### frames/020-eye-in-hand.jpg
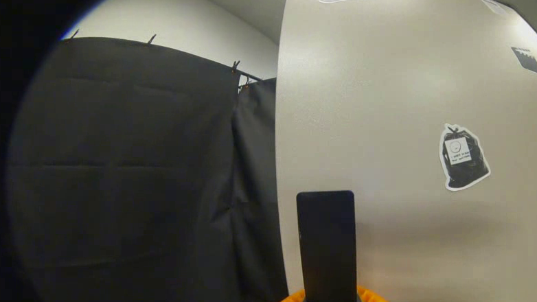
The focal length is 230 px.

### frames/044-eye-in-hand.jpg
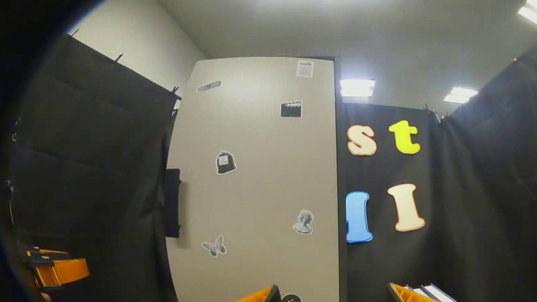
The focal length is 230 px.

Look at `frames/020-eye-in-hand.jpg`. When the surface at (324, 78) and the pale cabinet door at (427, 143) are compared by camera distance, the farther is the surface at (324, 78).
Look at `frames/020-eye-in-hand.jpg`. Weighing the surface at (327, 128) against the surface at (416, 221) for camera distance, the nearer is the surface at (416, 221).
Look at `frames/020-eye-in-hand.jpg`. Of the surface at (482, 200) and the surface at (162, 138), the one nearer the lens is the surface at (482, 200).
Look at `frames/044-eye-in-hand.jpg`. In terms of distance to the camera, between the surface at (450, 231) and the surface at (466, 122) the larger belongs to the surface at (466, 122).
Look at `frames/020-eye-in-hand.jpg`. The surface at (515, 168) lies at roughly 0.086 meters from the camera.
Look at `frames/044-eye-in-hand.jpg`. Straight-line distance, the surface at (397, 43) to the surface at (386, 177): 1.947 meters.
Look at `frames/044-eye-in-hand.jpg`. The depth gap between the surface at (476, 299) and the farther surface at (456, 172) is 0.462 meters.
